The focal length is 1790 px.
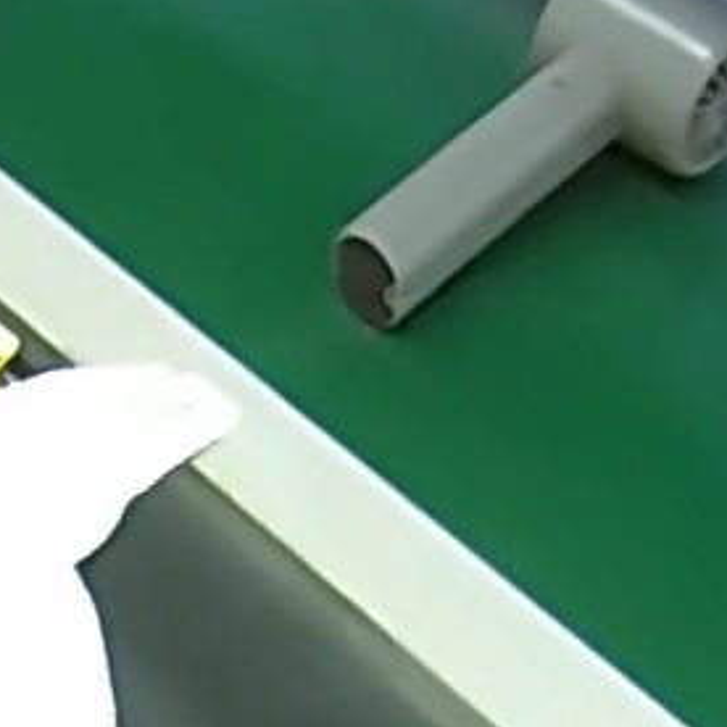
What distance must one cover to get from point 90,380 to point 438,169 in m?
0.115

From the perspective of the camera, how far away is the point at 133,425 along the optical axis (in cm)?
46.6

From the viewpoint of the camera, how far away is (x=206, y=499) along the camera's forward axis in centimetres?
45.8

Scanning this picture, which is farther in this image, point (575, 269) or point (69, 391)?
point (575, 269)

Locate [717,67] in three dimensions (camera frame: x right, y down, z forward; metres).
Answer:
(0.104, -0.086, 0.533)

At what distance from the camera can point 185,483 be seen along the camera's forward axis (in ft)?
1.515

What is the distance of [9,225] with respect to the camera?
521mm

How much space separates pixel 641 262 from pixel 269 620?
0.618ft

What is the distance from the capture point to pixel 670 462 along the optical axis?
1.759 feet

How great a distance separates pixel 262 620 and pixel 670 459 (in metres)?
0.162

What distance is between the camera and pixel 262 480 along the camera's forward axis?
0.464m

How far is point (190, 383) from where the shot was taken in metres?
0.477

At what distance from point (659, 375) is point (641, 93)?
83 mm

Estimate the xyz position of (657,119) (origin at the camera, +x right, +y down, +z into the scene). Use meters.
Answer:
(0.087, -0.072, 0.539)

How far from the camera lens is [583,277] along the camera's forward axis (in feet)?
1.799

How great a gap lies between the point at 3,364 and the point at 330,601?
0.111 meters

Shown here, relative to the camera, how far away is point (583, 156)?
53.6 centimetres

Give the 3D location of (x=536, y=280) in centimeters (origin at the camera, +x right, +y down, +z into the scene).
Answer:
(5.2, -2.5, 54.5)

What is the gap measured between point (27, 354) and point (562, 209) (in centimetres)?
17.5
